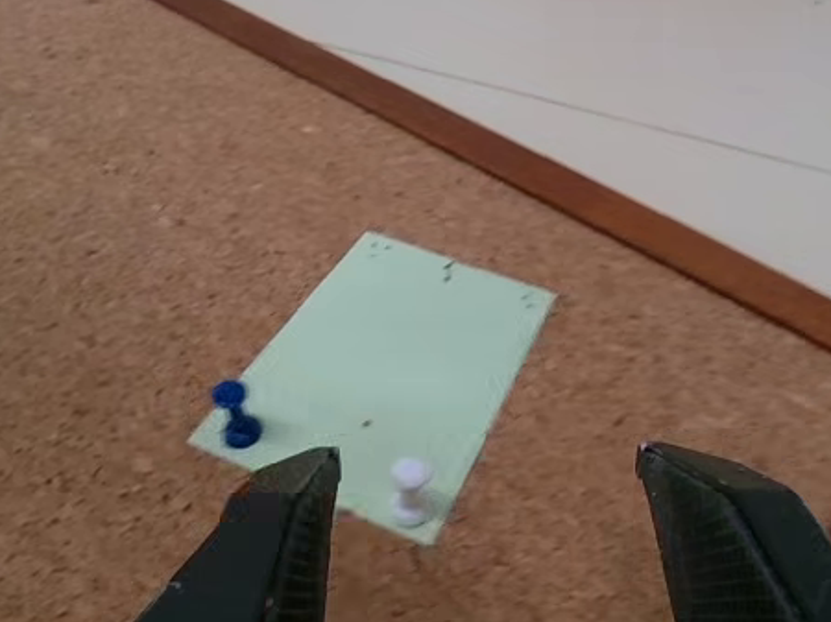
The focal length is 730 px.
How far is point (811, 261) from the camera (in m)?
0.21
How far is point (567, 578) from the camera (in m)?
0.12
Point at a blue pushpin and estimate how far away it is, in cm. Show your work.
Position in the image: (244, 430)
Edges: (228, 380), (247, 448)
Size in the image = sqrt((247 - 228)^2 + (448 - 380)^2) = 71 px
True size: about 1.4 cm
Depth = focal length * true size / size in the image = 730 * 1.4 / 71 = 14.4 cm
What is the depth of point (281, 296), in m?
0.17
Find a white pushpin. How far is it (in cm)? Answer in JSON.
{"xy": [412, 477], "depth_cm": 12.2}
